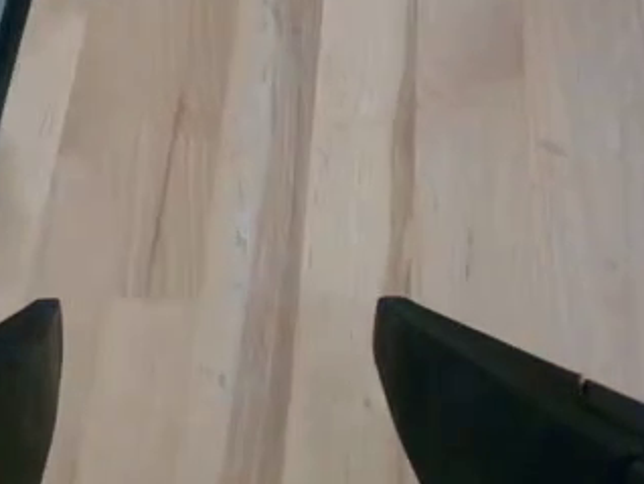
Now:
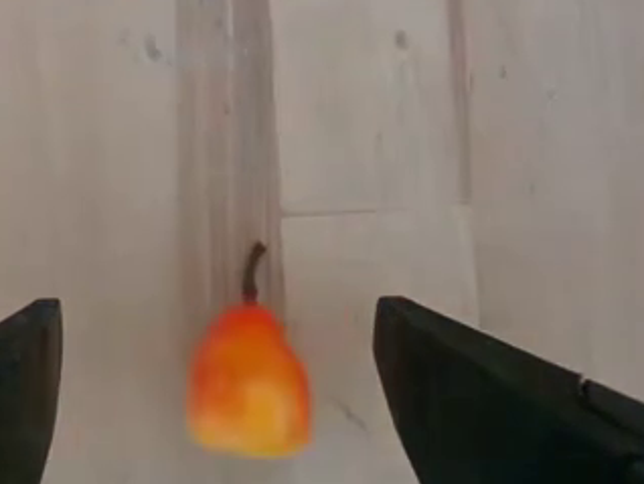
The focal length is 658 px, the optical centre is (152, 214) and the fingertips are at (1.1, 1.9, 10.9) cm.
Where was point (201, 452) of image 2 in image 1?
out of view
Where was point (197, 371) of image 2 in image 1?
out of view
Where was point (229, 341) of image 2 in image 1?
out of view
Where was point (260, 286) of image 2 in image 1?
out of view
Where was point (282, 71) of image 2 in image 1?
[294, 408]
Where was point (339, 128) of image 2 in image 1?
[324, 451]
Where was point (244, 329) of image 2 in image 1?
out of view
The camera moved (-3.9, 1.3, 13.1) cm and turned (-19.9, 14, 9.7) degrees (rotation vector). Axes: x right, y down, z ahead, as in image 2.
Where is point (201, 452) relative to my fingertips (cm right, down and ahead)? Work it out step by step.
In image 1: out of view, so can't triangulate
Estimated depth ≈ 16.9 cm
Right of the camera = (x − centre x) × depth / focal length = (201 − 152) × 16.9 / 658 = 1.3 cm
Down from the camera = (y − centre y) × depth / focal length = (452 − 214) × 16.9 / 658 = 6.1 cm
Offset = (right, down, depth) − fingertips = (1.3, 6.1, 16.9) − (1.1, 1.9, 10.9) = (0.2, 4.2, 6.0) cm
Between the fingers? no
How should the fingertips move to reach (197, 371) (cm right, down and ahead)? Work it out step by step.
In image 1: out of view, so can't triangulate
Estimated depth ≈ 14.9 cm
Right of the camera = (x − centre x) × depth / focal length = (197 − 152) × 14.9 / 658 = 1.0 cm
Down from the camera = (y − centre y) × depth / focal length = (371 − 214) × 14.9 / 658 = 3.6 cm
Offset = (right, down, depth) − fingertips = (1.0, 3.6, 14.9) − (1.1, 1.9, 10.9) = (-0.1, 1.7, 4.0) cm
Between the fingers? no
